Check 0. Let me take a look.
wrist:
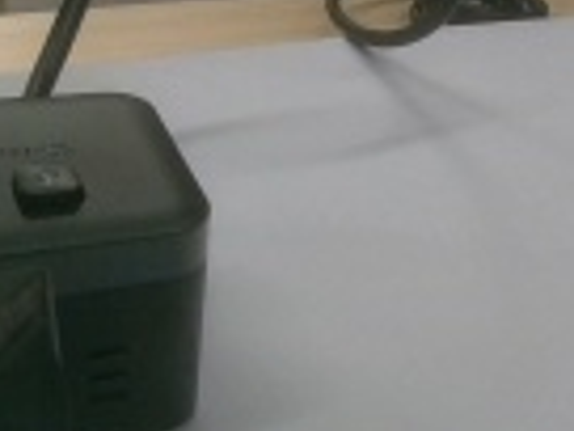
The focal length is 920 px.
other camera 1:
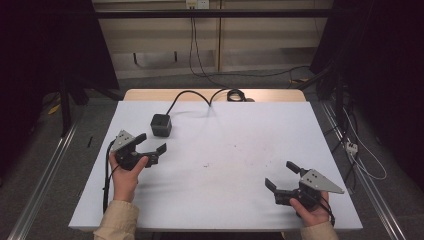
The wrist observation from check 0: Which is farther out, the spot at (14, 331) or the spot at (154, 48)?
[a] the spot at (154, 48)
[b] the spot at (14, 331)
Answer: [a] the spot at (154, 48)
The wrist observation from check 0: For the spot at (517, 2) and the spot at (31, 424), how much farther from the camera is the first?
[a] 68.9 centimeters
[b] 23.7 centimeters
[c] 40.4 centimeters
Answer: [c] 40.4 centimeters
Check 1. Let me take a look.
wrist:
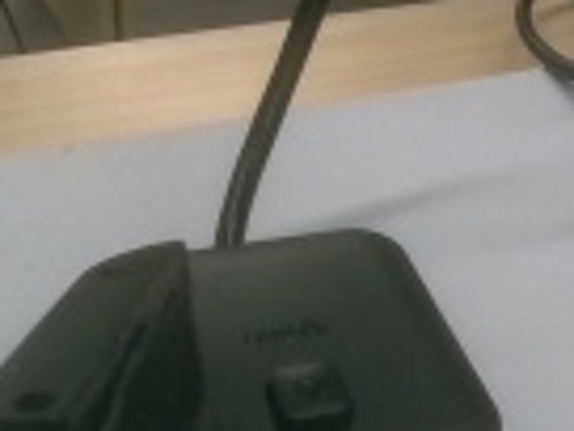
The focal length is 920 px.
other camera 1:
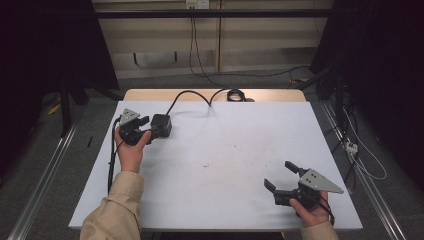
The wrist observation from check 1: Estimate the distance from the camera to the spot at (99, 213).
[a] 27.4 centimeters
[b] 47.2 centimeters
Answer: [a] 27.4 centimeters
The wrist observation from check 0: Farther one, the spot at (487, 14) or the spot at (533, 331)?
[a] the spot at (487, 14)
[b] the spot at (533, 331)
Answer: [a] the spot at (487, 14)
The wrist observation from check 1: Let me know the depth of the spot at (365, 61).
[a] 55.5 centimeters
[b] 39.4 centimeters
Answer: [b] 39.4 centimeters
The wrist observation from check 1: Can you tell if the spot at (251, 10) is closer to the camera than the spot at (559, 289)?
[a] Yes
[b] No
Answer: [b] No
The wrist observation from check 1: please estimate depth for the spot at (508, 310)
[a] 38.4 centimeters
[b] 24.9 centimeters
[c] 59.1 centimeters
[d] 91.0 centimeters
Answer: [b] 24.9 centimeters
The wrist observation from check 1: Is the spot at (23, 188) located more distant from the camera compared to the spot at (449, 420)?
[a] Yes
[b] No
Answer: [a] Yes
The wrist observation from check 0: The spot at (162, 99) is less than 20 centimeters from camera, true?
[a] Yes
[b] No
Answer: [b] No
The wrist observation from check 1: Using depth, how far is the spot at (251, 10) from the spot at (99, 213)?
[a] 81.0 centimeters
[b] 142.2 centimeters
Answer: [b] 142.2 centimeters
